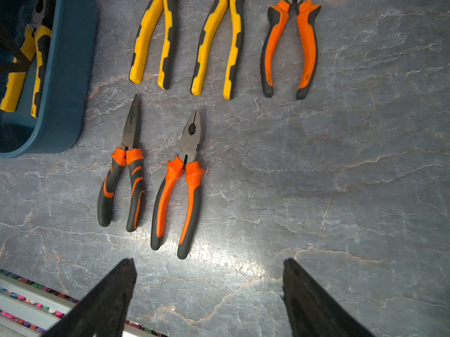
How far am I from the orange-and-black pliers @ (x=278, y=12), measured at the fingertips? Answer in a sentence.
From the fingertips, the distance to the orange-and-black pliers @ (x=278, y=12) comes to 24.1 cm.
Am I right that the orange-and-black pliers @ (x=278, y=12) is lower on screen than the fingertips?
No.
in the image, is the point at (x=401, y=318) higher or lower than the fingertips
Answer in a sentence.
The point at (x=401, y=318) is lower in the image.
